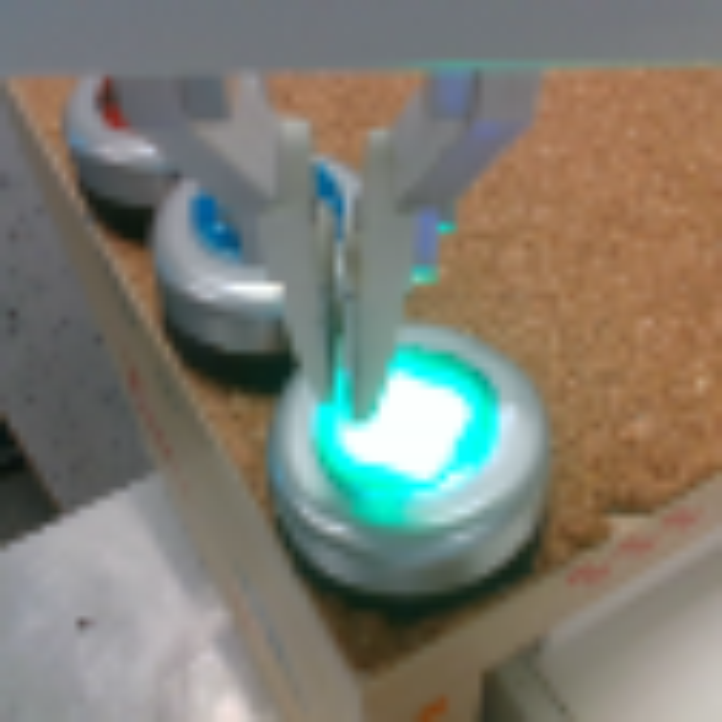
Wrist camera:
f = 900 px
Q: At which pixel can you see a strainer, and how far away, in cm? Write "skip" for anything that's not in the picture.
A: skip
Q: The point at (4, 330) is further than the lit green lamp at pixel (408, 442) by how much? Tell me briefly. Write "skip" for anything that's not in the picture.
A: by 116 cm
